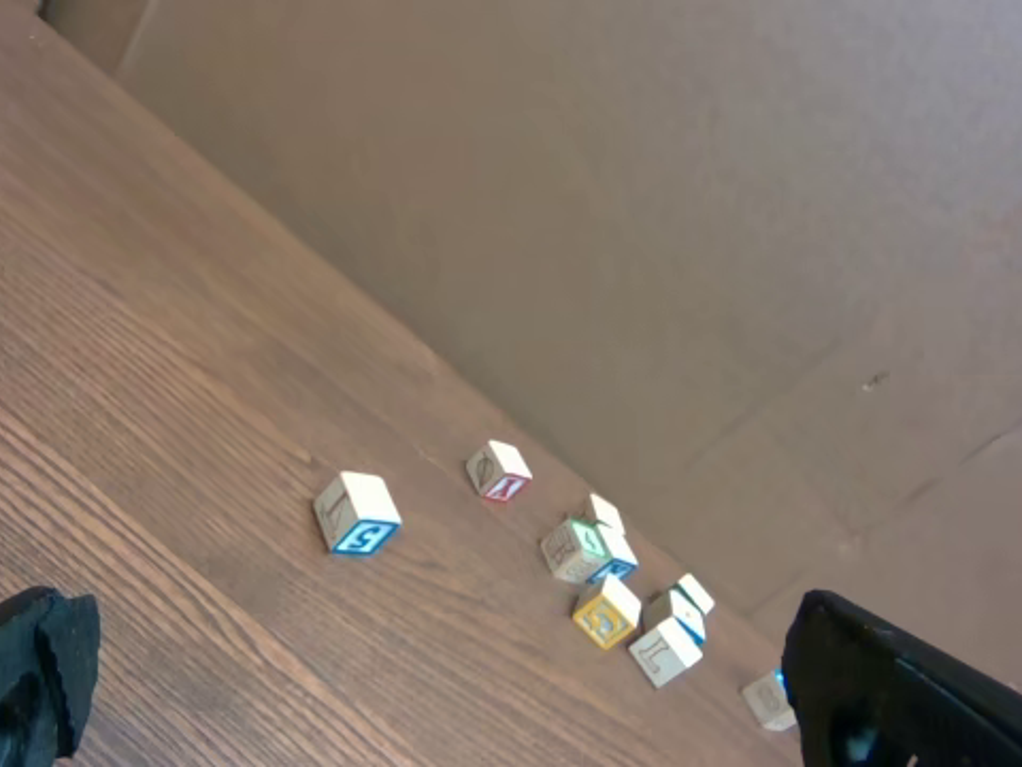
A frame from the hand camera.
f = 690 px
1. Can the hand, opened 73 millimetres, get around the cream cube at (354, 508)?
yes
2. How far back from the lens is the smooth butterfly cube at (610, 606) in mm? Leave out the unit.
445
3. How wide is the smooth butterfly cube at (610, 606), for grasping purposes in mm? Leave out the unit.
36
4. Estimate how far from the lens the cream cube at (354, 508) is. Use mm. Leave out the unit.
347
